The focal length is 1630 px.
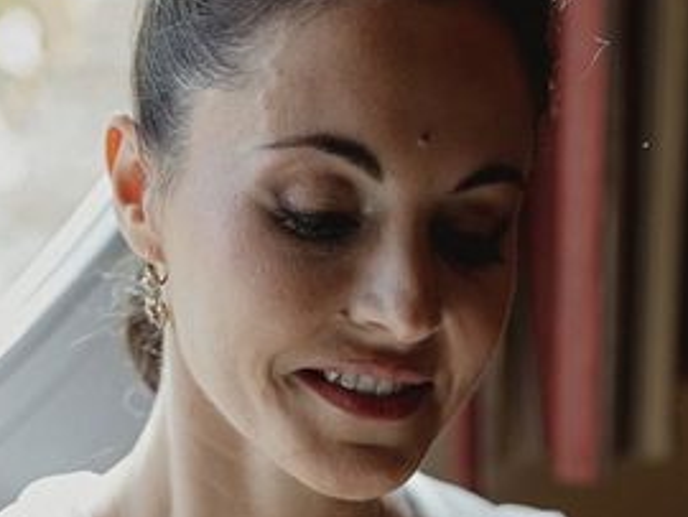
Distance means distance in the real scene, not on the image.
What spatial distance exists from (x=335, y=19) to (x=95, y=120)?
52 cm

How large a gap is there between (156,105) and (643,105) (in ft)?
1.99

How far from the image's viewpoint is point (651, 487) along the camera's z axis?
1748 mm

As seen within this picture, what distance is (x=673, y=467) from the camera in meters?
1.78

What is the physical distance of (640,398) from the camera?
4.46 feet

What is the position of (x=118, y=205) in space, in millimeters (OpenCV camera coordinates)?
(-106, -26, 779)

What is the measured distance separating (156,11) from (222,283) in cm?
14

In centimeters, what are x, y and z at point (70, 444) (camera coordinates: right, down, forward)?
(-16, 11, 97)

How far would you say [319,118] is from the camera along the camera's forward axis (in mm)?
695

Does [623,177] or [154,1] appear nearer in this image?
[154,1]

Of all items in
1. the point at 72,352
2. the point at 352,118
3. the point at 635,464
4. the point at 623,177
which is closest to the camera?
the point at 352,118

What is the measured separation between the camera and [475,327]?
2.43ft

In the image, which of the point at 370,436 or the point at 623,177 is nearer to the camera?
the point at 370,436

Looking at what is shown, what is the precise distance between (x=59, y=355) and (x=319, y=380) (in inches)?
13.1

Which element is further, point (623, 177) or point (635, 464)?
point (635, 464)

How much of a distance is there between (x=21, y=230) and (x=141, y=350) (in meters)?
0.28

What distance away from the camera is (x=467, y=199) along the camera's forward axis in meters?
0.73

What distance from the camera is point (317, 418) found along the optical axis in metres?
0.73

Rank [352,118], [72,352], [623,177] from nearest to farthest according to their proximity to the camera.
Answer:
[352,118], [72,352], [623,177]

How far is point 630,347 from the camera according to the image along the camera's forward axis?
4.42 feet

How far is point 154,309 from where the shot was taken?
0.84 m

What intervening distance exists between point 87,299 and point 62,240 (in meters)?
0.06

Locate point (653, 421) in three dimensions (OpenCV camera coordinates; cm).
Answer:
(26, 14, 136)
